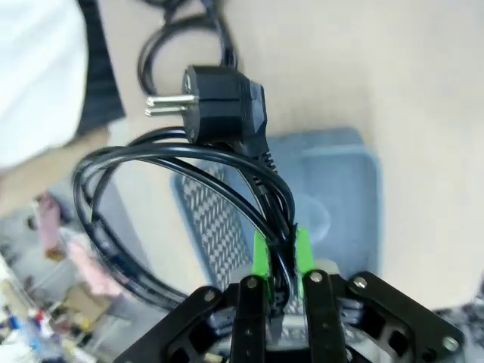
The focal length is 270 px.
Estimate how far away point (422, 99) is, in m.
0.28
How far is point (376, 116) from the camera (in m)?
0.32
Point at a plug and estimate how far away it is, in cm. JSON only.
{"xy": [221, 106], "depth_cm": 10.9}
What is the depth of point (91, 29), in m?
0.40
